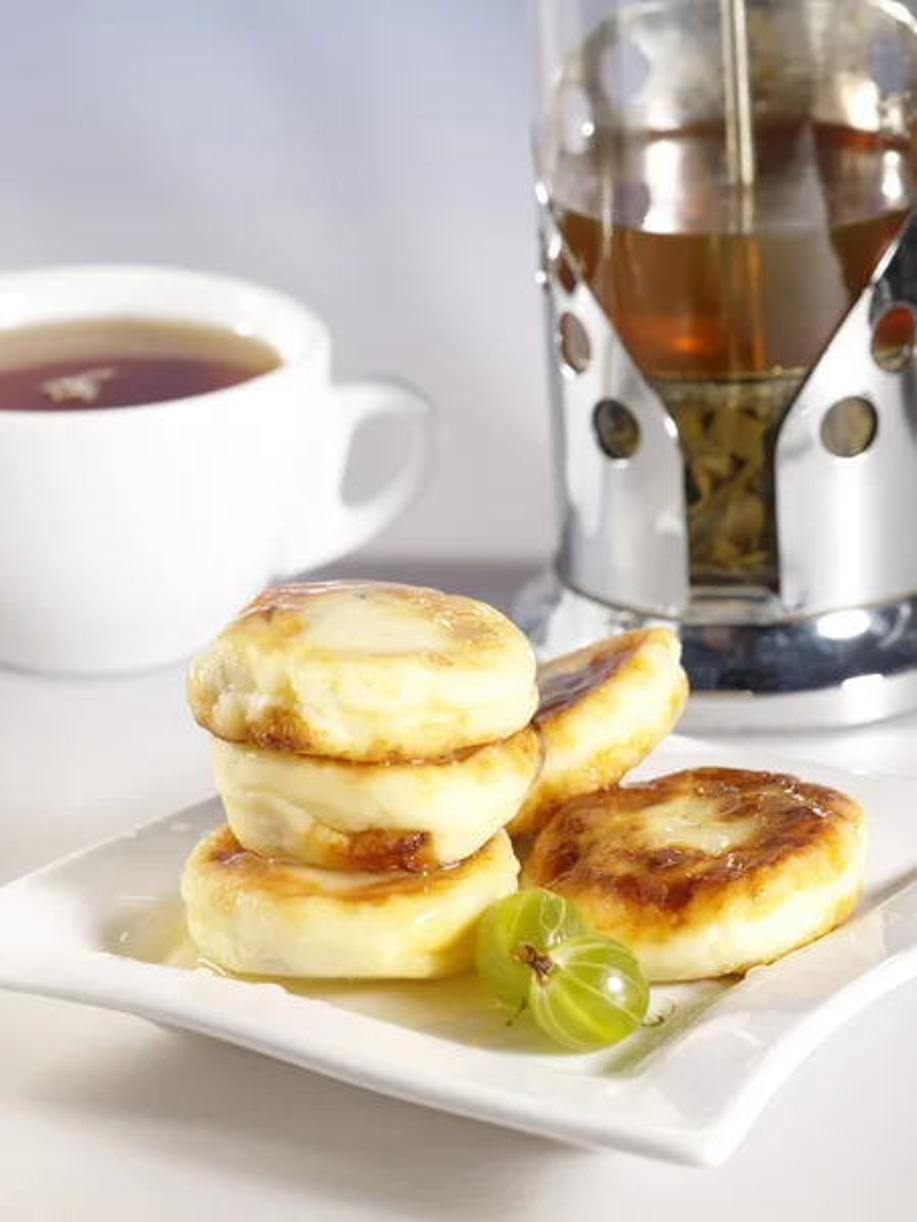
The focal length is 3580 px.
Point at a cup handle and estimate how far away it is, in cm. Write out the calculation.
Pixel: (382, 504)
Edges: (304, 571), (410, 390)
Span in pixels = sqrt((410 - 304)**2 + (571 - 390)**2) = 210 px
Physical span ~ 5.0 cm
Distance = focal length * physical span / span in pixels = 3580 * 5.0 / 210 = 85.2 cm
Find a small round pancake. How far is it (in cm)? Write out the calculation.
Pixel: (363, 673)
Edges: (192, 673), (534, 673)
Span in pixels = 534 - 192 = 342 px
Physical span ~ 5.8 cm
Distance = focal length * physical span / span in pixels = 3580 * 5.8 / 342 = 60.7 cm
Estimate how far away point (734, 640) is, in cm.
76.9
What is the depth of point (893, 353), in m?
0.765
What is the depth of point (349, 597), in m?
0.628
